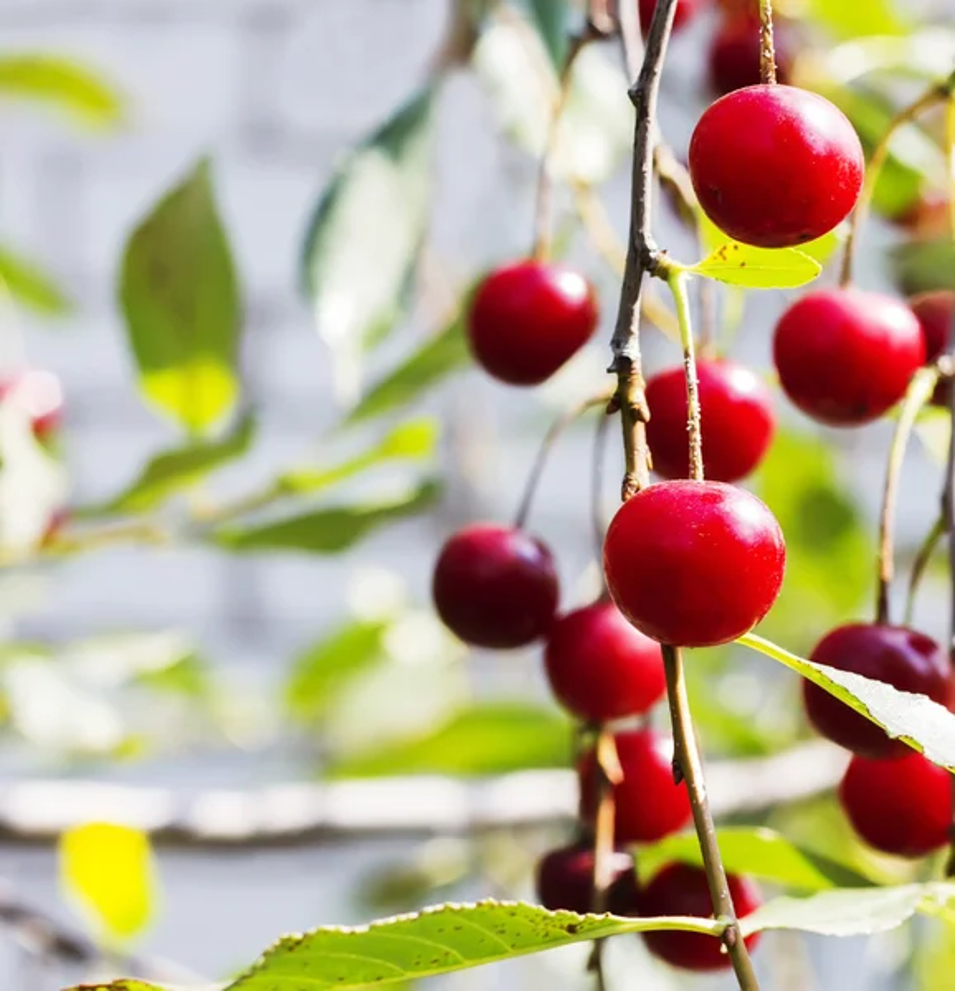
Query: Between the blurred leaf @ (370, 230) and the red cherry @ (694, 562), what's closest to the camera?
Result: the red cherry
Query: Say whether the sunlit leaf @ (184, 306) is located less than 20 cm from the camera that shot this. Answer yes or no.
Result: no
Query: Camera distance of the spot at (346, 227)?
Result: ~38.5 cm
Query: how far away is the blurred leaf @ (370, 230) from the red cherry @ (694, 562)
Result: ~13.7 cm
